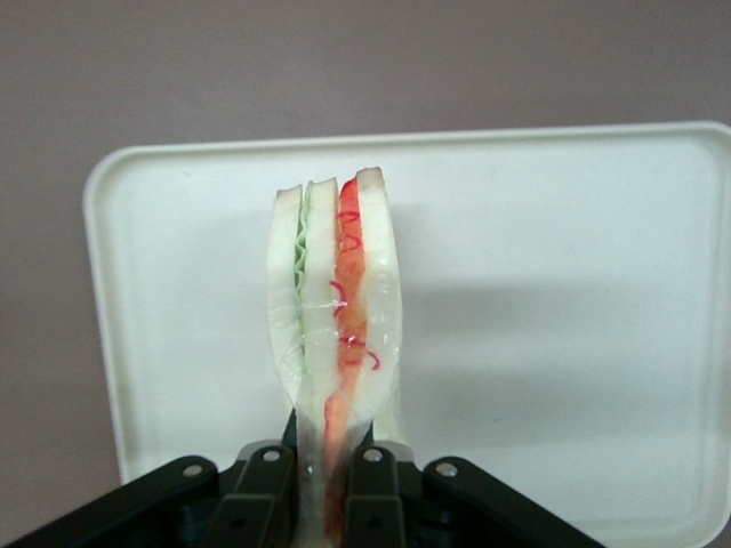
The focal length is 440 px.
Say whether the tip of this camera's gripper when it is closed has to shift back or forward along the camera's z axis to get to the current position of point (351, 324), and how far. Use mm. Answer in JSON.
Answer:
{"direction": "back", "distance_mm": 30}

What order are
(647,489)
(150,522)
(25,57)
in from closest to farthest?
(150,522)
(25,57)
(647,489)

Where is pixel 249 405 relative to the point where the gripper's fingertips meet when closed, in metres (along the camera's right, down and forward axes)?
(-0.062, 0.026, 0.111)

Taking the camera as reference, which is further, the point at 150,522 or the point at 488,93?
the point at 488,93

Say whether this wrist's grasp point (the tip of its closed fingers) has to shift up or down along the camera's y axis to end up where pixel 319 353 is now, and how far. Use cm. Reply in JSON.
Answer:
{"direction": "up", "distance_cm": 3.1}

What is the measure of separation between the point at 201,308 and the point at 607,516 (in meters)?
0.290

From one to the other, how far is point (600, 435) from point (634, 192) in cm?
15.1

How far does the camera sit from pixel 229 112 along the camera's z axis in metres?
0.251

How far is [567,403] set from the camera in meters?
0.274

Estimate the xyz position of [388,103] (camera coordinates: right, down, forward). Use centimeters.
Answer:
(1.1, -10.0, 25.0)

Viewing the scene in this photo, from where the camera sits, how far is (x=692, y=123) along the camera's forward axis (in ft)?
0.819

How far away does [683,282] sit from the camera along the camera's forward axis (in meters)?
0.263

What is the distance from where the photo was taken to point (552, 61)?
9.71 inches

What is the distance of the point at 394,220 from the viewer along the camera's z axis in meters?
0.258

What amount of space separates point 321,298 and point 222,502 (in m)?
0.062

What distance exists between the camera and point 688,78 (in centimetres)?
24.8

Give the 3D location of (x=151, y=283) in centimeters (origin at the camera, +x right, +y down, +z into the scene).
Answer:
(-13.0, 0.2, 26.3)

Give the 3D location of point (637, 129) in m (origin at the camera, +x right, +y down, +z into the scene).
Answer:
(0.153, -0.085, 0.249)

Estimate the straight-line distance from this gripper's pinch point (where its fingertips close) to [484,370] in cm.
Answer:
13.4

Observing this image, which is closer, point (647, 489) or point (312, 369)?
point (312, 369)

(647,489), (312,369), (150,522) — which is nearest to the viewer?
(150,522)

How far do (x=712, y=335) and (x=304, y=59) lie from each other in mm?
292

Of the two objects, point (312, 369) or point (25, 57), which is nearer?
point (312, 369)

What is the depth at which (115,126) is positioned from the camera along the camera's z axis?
0.253 meters

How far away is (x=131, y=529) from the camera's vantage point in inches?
3.61

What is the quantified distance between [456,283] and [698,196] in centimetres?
14.9

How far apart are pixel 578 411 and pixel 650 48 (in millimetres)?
215
